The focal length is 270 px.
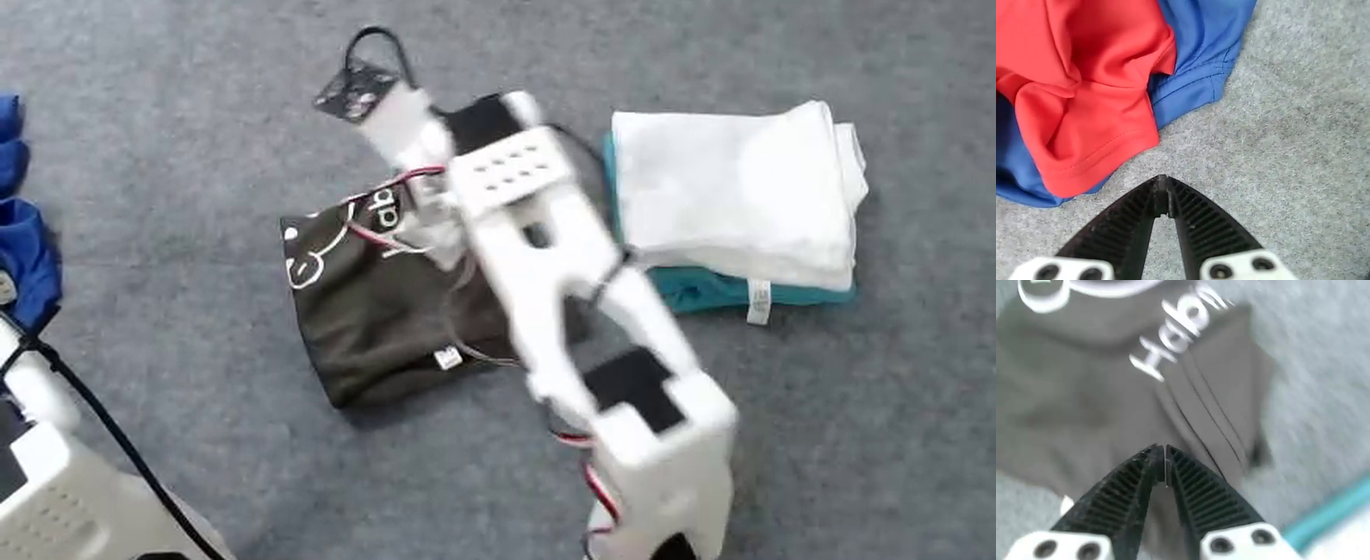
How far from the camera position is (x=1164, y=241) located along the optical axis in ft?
0.680

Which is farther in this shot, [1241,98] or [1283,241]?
[1283,241]

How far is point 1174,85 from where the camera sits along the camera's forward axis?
6.41 inches

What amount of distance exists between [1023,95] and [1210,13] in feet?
0.366

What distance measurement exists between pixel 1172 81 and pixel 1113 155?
0.060 meters

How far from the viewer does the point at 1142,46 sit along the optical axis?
14.0 centimetres

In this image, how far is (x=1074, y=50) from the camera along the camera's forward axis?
0.430 feet

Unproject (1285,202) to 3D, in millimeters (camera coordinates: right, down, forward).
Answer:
(79, 48, 194)

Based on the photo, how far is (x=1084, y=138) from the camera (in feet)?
0.510

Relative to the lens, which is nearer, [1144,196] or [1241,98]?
[1144,196]

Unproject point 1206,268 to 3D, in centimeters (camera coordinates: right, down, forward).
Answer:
(0.8, 3.6, 7.3)

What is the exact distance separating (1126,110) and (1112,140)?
2.6 cm

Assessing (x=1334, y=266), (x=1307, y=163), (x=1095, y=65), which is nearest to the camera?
(x=1095, y=65)

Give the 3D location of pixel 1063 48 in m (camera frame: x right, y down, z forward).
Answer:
(-0.046, -0.036, 0.109)

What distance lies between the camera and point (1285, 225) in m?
0.200

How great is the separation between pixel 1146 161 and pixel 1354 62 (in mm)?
147

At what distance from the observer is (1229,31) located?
145 millimetres

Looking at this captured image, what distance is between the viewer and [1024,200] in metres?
0.172

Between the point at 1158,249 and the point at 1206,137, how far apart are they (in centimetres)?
9.9

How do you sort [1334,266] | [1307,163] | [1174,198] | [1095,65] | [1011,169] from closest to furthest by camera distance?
[1174,198] → [1095,65] → [1011,169] → [1307,163] → [1334,266]

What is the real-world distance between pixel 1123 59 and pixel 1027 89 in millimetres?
55

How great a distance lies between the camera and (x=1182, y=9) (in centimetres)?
14.5

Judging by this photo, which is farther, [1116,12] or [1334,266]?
[1334,266]
